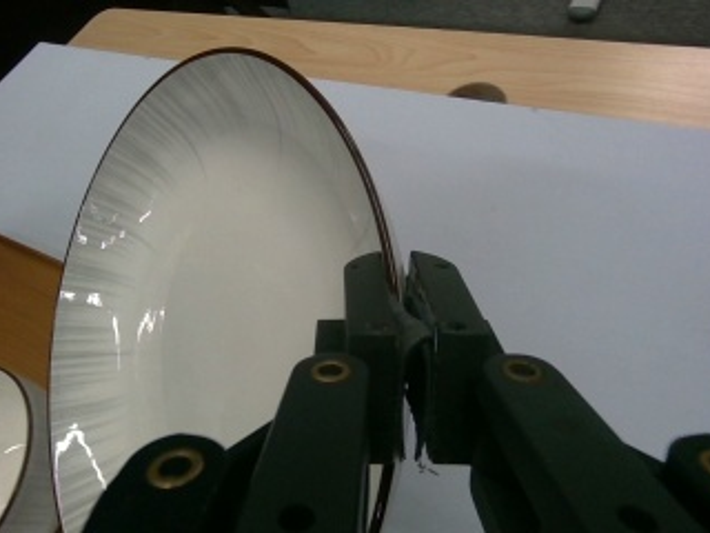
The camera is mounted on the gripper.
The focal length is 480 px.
Question: Taking the spot at pixel [249, 94] as the reference, how far behind it is the spot at pixel [555, 45] in depth? Spell it out.
Answer: twenty-two centimetres

Question: Taking the spot at pixel [662, 196] as the reference, how far behind it is the spot at pixel [118, 78] in depth? Spell it out.
Answer: twenty-two centimetres

Question: Taking the spot at pixel [76, 320] as the reference, how far behind it is the spot at pixel [611, 278] in depth? Spell it out.
Answer: six centimetres

Question: How far does the camera sit from the spot at pixel [540, 227]? Spell it out.
Answer: twenty-nine centimetres

